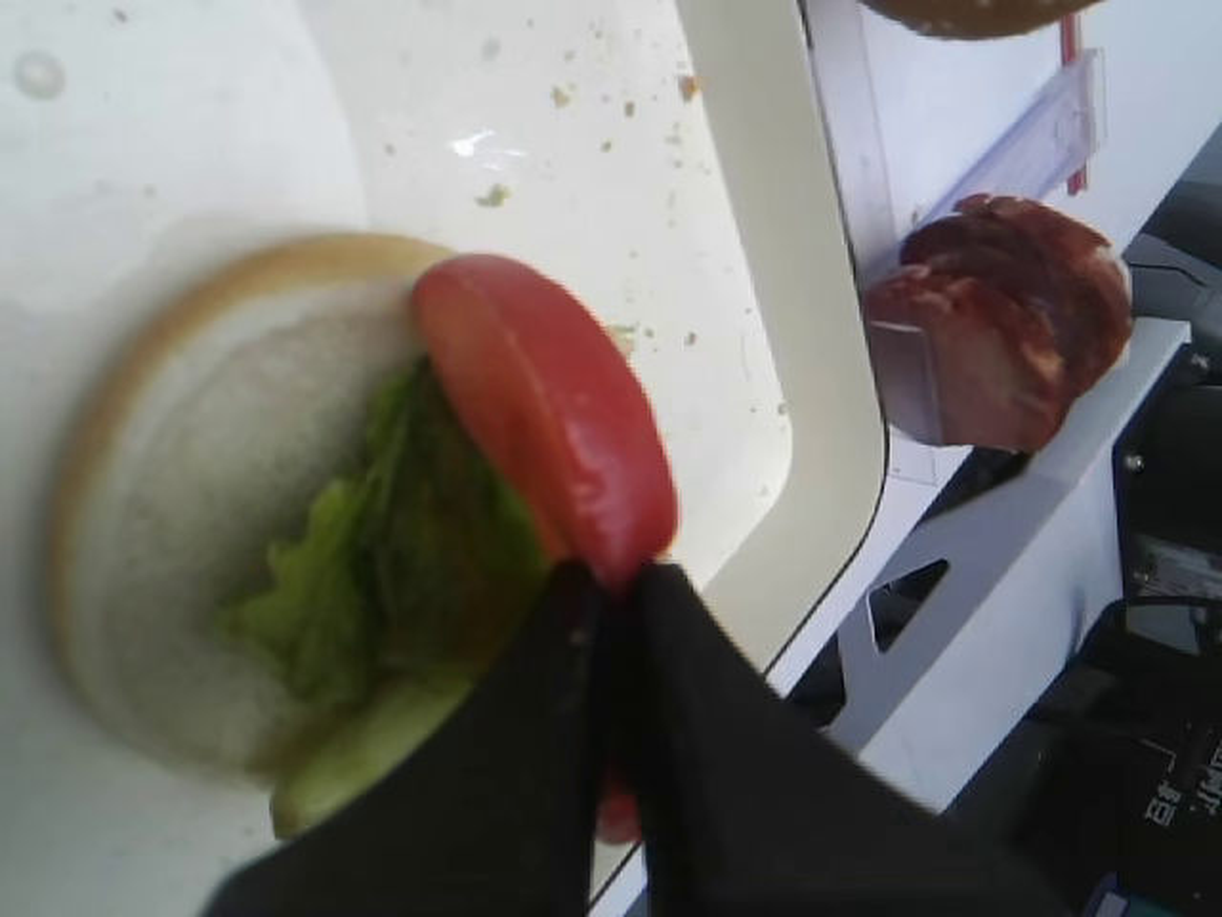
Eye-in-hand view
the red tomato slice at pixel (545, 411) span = 4.9 cm.
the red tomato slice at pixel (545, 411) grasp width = 2.3 cm.
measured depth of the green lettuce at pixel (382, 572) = 13.3 cm.
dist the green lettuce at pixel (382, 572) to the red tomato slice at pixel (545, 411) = 3.9 cm.
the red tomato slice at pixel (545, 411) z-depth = 11.2 cm.
